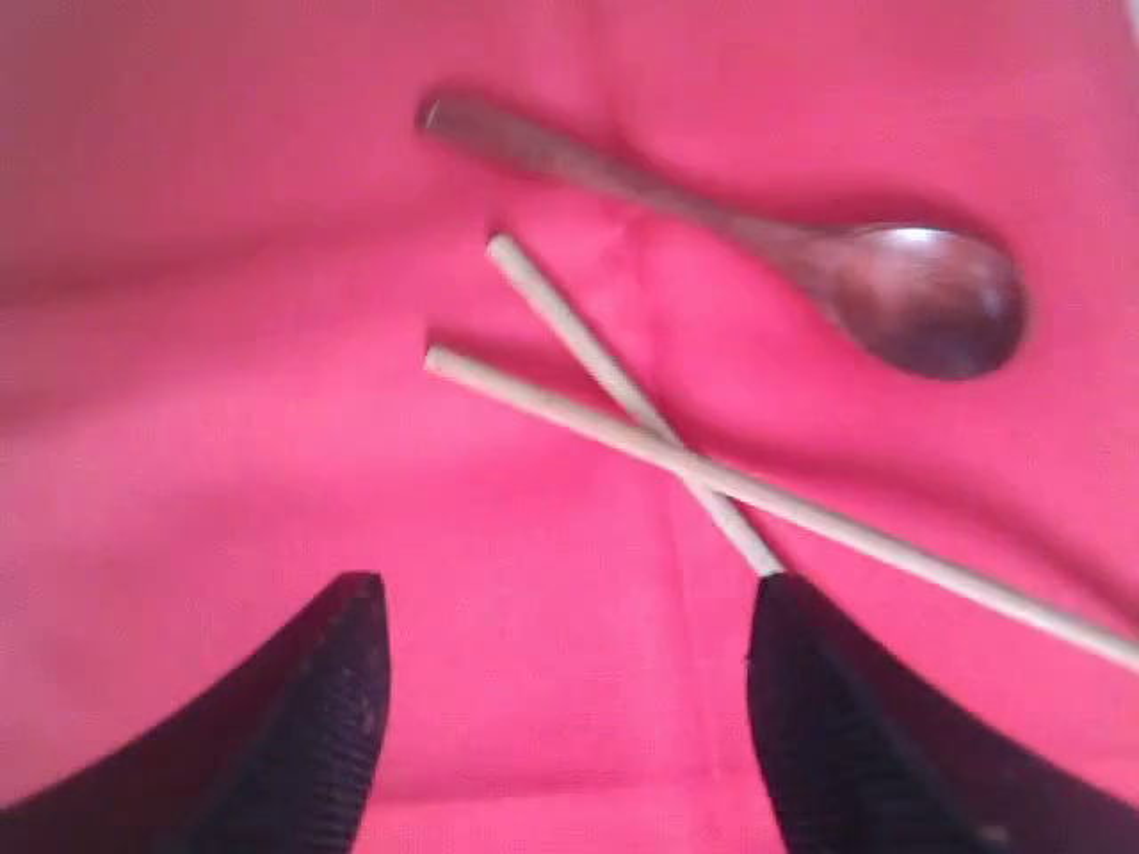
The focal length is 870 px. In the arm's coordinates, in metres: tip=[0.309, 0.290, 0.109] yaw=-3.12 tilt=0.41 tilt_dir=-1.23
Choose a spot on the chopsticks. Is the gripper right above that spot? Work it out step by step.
Chopsticks: at (684, 465)
Going straight down, the gripper lands at: (623, 531)
Error right in the image: about 0.015 m
Error up in the image: about 0.019 m
Image right, in the arm's axes = (cos(yaw), sin(yaw)) = (cos(-3.12), sin(-3.12)) = (-1.000, -0.022)
Image up, in the arm's axes = (-sin(yaw), cos(yaw)) = (0.022, -1.000)
Move = error right * image right + error up * image up = 0.015 * (-1.000, -0.022) + 0.019 * (0.022, -1.000) = (-0.015, -0.019) m
Goal = tip + move = (0.309, 0.290) + (-0.015, -0.019) = (0.294, 0.271) m
Distance to move = sqrt((-0.015)^2 + (-0.019)^2) = 0.024 m
Lined up (within 0.02 m)? 0.024 >= 0.02, so no
